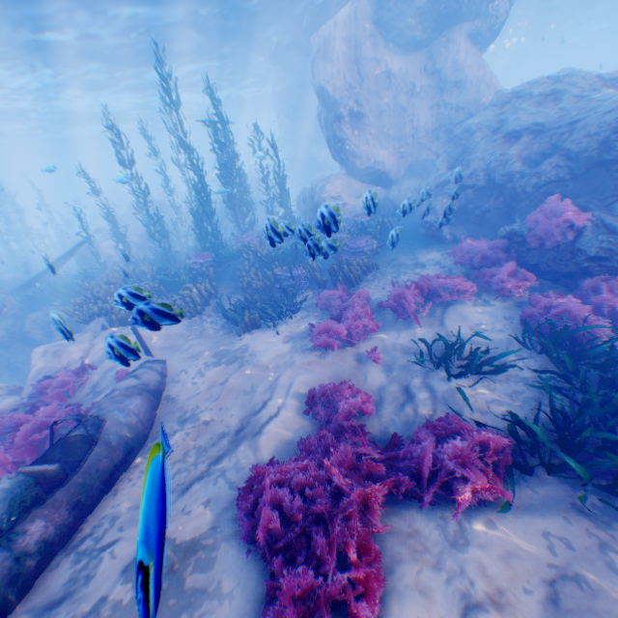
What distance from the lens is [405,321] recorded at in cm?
786

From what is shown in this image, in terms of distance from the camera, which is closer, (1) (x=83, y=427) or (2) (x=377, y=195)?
(1) (x=83, y=427)

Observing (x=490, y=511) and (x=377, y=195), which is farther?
(x=377, y=195)

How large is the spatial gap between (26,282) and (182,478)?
56.9 ft

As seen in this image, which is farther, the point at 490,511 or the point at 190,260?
the point at 190,260

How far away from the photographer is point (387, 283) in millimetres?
9617

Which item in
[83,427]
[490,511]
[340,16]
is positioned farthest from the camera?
[340,16]

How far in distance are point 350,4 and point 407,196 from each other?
9.93 meters

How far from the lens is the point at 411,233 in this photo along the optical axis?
12.0 metres

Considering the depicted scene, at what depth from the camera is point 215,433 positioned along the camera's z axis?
580 cm

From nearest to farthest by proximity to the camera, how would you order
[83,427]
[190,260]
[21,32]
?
[83,427] → [190,260] → [21,32]

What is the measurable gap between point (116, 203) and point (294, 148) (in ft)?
75.8

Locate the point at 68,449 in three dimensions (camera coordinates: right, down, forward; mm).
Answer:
(-3999, 2332, 5129)

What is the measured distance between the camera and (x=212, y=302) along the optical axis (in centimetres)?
1143

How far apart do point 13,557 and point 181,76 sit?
33.6 meters

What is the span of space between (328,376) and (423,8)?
17.3m

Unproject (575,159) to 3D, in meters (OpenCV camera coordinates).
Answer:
(7.44, -4.17, 8.64)

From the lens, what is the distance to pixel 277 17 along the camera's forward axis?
19656 millimetres

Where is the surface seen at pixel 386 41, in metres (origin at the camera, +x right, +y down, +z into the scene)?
(3.79, -13.08, 15.08)

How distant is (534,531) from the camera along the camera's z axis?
3469mm

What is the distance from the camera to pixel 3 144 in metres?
38.2

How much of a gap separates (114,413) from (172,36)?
24.0 m

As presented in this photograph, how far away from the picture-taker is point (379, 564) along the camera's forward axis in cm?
309
